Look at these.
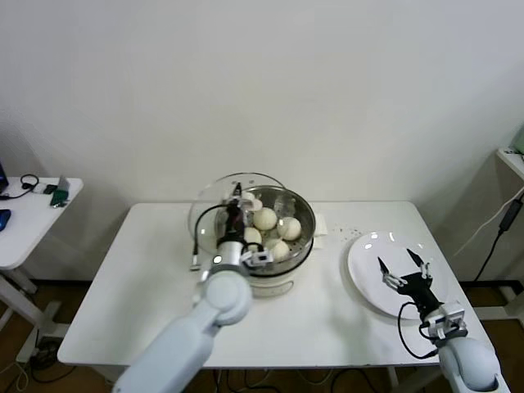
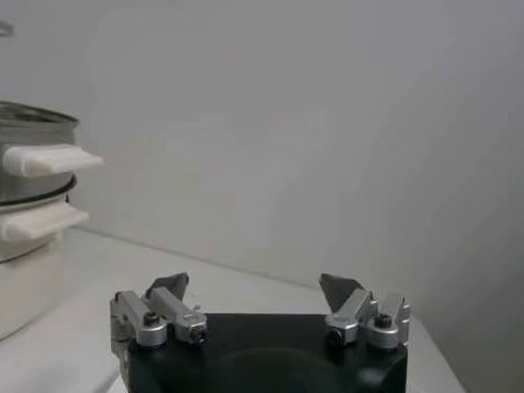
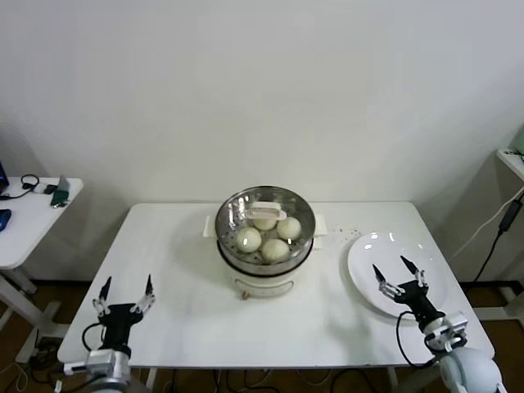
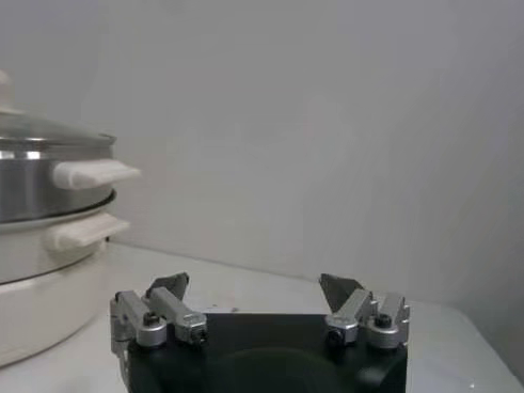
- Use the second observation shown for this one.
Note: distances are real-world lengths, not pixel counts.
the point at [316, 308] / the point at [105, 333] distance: 304mm
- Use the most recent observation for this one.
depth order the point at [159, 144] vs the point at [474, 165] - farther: the point at [159, 144]
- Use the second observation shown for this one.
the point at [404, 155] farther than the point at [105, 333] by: 168mm
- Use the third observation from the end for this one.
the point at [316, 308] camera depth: 537mm
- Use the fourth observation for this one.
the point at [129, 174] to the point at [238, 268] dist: 319mm
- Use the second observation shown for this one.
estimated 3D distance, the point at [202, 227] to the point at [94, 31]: 382mm
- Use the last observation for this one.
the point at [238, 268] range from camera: 625mm
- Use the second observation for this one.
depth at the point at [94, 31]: 576mm
